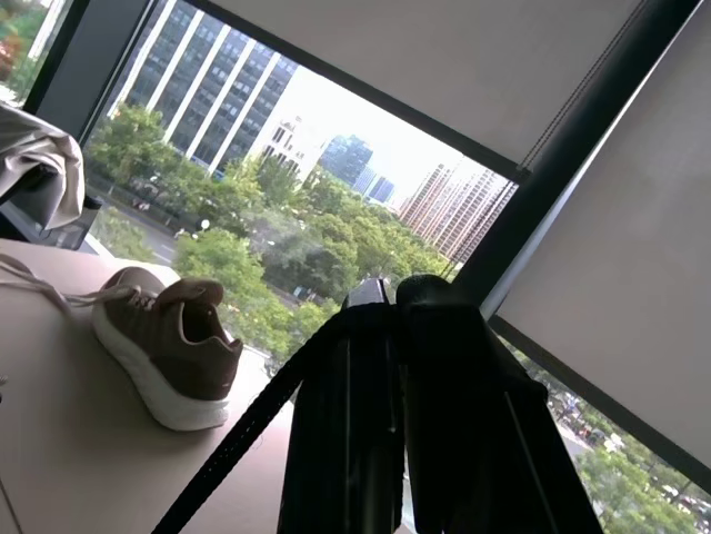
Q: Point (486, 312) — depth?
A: Approximately 612 mm.
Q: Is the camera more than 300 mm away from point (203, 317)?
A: Yes.
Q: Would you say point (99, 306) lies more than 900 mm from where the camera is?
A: No.
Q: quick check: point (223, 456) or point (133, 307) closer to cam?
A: Point (223, 456).
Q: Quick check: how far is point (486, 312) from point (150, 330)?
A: Approximately 429 mm.
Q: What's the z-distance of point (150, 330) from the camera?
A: Approximately 465 mm.
